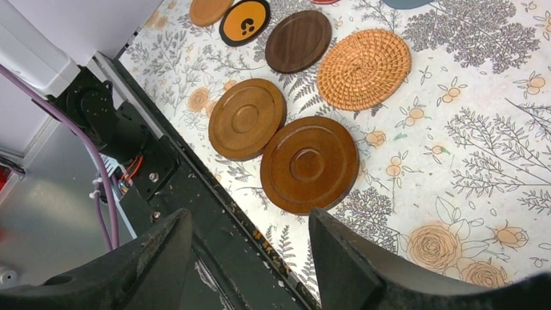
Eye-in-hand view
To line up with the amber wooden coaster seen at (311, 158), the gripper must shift right.
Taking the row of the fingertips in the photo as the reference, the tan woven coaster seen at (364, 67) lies above it.
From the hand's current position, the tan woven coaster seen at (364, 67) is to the right.
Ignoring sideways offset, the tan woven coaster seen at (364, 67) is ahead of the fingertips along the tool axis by 244 mm.
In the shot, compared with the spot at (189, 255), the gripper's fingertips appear higher.
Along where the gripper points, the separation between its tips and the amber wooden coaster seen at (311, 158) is 169 mm.
